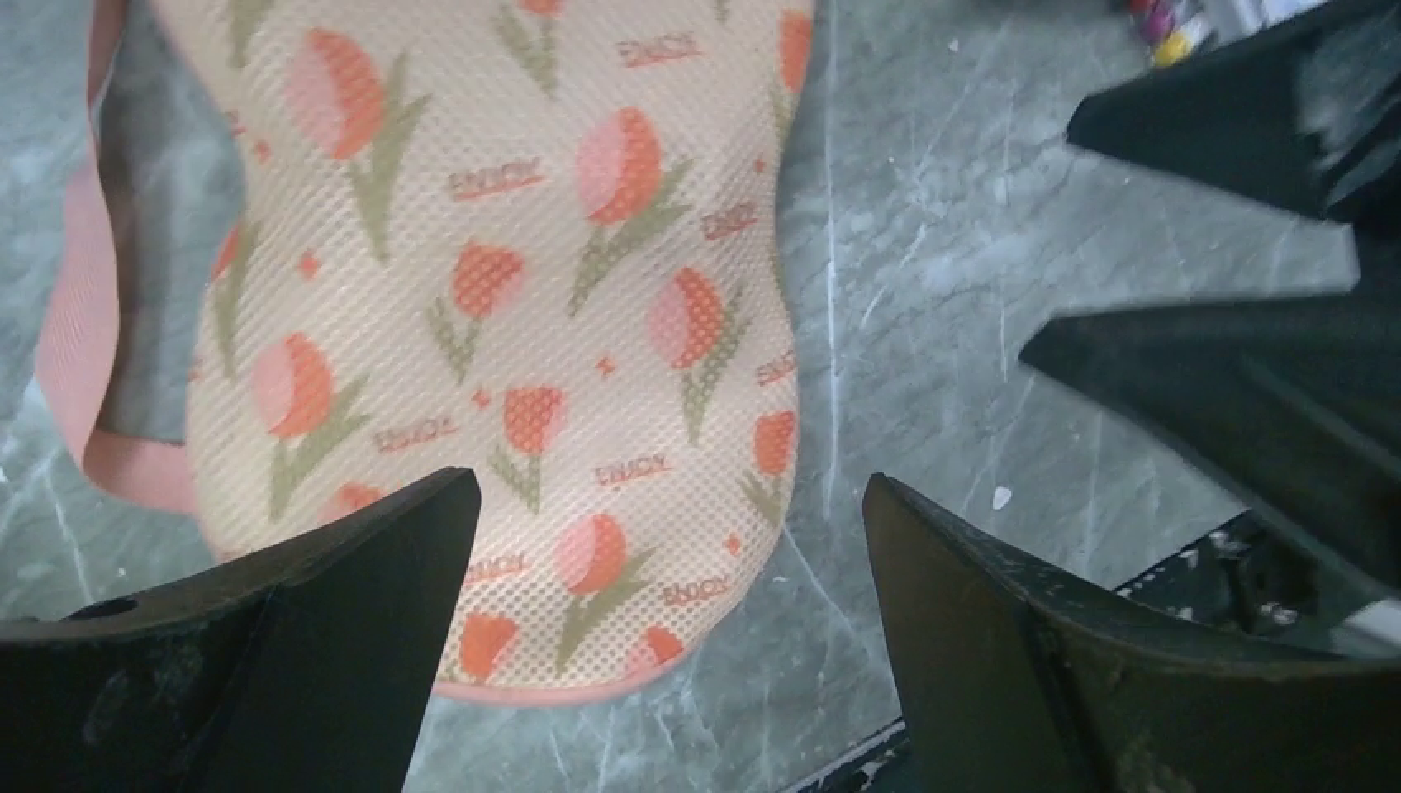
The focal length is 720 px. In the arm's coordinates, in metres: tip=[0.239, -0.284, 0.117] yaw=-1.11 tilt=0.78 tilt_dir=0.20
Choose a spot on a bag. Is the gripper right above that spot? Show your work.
Bag: pixel (511, 298)
Spot straight below the gripper: (623, 428)
Error right in the picture: about -0.031 m
Error up in the picture: about 0.039 m
Picture right, in the arm's axes = (cos(yaw), sin(yaw)) = (cos(-1.11), sin(-1.11)) = (0.445, -0.896)
Picture up, in the arm's axes = (-sin(yaw), cos(yaw)) = (0.896, 0.445)
Move = error right * picture right + error up * picture up = -0.031 * (0.445, -0.896) + 0.039 * (0.896, 0.445) = (0.021, 0.045) m
Goal = tip + move = (0.239, -0.284) + (0.021, 0.045) = (0.260, -0.239) m
Distance to move = sqrt(0.021^2 + 0.045^2) = 0.050 m
Lined up (within 0.02 m)? 0.050 >= 0.02, so no
